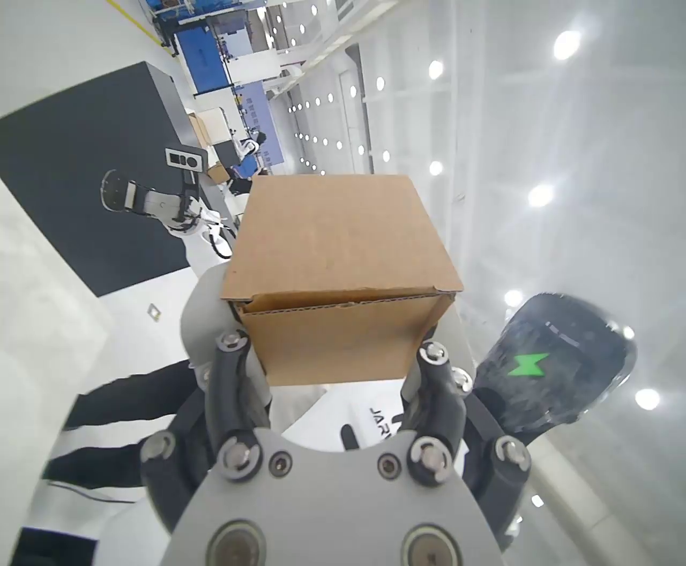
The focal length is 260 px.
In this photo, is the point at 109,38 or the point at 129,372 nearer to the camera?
the point at 129,372

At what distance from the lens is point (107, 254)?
1.053 meters

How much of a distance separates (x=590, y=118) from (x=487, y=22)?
6.623 ft

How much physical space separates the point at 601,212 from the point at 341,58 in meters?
5.905

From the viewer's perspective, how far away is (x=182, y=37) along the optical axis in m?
5.123

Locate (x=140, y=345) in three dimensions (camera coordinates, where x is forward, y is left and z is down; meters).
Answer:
(1.680, 1.311, 0.396)

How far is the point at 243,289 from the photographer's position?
82 mm

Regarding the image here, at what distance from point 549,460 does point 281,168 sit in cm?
858.6

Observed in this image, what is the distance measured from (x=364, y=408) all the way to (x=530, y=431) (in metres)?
0.249

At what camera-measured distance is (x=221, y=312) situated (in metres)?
0.086

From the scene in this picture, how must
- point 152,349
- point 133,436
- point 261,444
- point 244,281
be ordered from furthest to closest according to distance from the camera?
point 152,349 > point 133,436 > point 244,281 > point 261,444

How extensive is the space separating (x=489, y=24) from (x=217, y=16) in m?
5.280

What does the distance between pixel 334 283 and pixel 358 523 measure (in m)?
0.060

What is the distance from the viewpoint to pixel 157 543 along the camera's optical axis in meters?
0.341

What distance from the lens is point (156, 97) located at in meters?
0.836

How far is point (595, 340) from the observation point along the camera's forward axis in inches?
12.04

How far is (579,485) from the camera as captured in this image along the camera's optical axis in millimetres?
2873

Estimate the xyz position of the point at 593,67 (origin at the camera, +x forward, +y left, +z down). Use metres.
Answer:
(2.487, -2.930, -2.478)

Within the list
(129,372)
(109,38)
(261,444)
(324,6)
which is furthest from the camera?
(324,6)

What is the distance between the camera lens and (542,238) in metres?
3.744

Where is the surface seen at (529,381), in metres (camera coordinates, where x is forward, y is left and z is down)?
(0.355, -0.280, 0.136)

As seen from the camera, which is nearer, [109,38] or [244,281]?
[244,281]

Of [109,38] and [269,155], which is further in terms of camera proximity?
[269,155]
